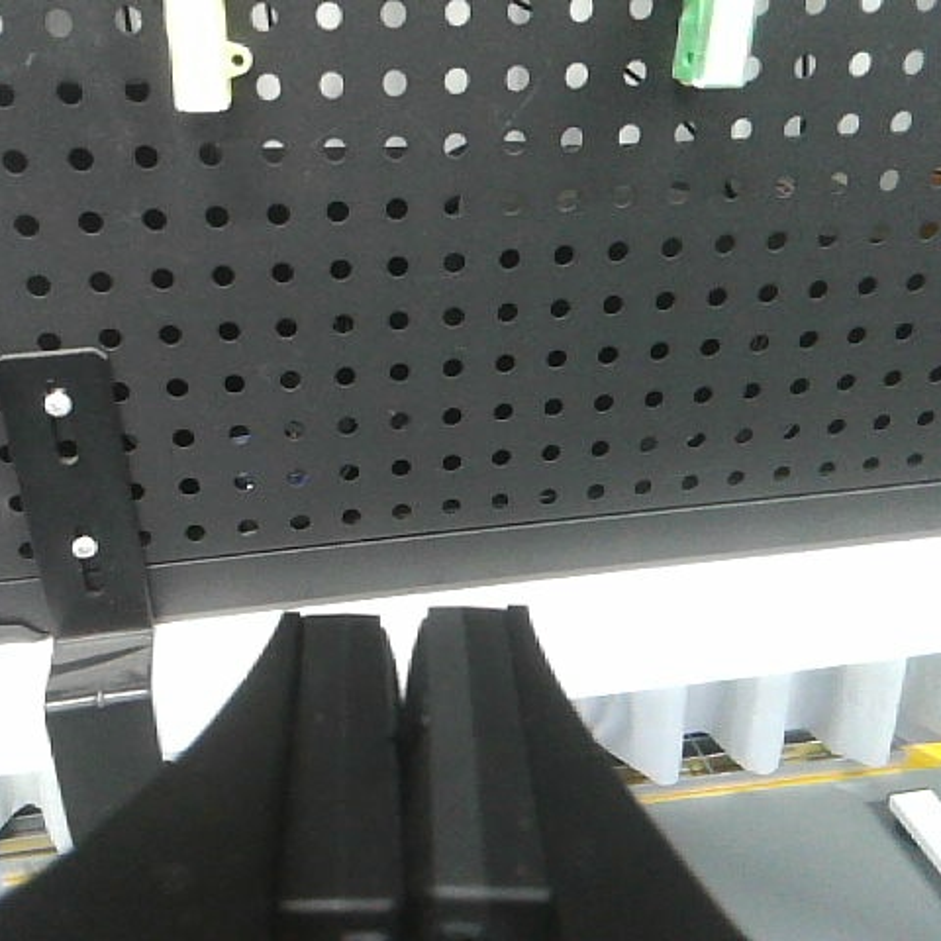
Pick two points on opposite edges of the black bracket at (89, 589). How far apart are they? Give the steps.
True span ~ 3.0 cm
Opposite edges: (46, 596), (146, 581)
Span in pixels = sqrt((146 - 46)**2 + (596 - 581)**2) = 101 px
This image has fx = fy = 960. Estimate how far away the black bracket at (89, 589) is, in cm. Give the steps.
Depth = focal length * true span / span in pixels = 960 * 3.0 / 101 = 28.5 cm
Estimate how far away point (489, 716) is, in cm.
9.0
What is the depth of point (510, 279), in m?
0.277
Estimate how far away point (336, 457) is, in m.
0.292
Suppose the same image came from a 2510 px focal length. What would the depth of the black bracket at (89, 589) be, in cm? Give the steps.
Depth = focal length * true span / span in pixels = 2510 * 3.0 / 101 = 74.6 cm
